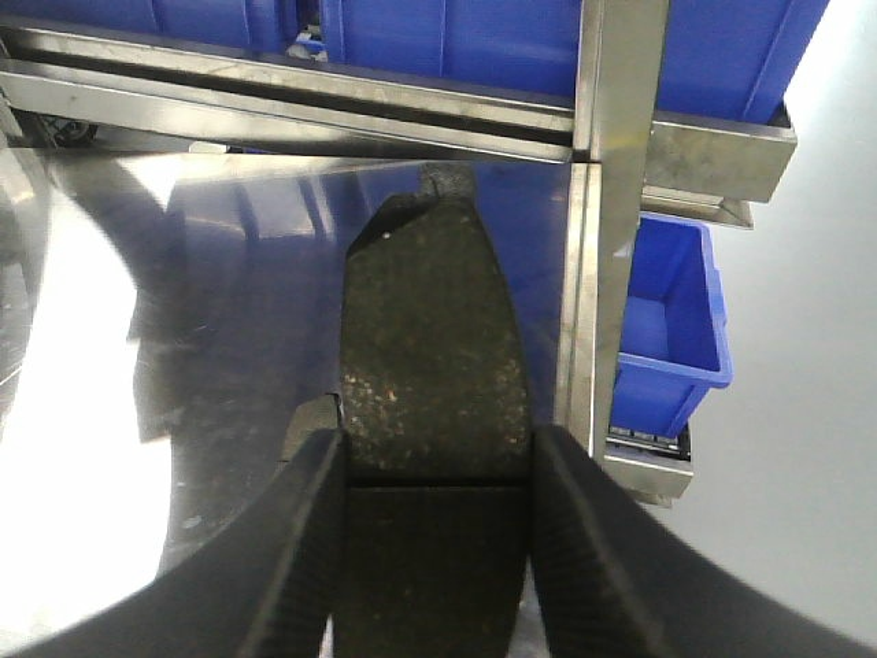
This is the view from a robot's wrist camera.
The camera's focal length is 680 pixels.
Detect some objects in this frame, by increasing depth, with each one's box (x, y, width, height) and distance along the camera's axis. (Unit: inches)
1. blue plastic bin: [321, 0, 507, 123], 23.8 in
2. blue plastic bin: [611, 218, 122, 219], 45.9 in

